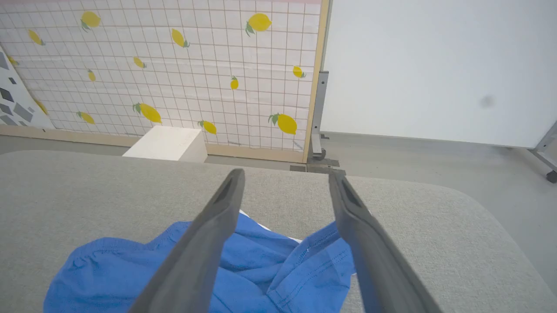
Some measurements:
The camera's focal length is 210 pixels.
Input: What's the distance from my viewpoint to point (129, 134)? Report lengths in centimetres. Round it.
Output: Seen from the camera, point (129, 134) lies at a depth of 98 centimetres.
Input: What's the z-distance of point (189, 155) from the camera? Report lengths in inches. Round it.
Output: From the lens, point (189, 155) is about 33 inches away.
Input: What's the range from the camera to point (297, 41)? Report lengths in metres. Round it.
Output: Point (297, 41) has a depth from the camera of 0.68 metres.
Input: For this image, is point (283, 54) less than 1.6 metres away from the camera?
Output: yes
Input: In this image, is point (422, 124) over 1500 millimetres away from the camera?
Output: no
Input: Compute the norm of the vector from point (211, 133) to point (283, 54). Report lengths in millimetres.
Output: A string stretched from point (211, 133) to point (283, 54) would measure 449 millimetres.
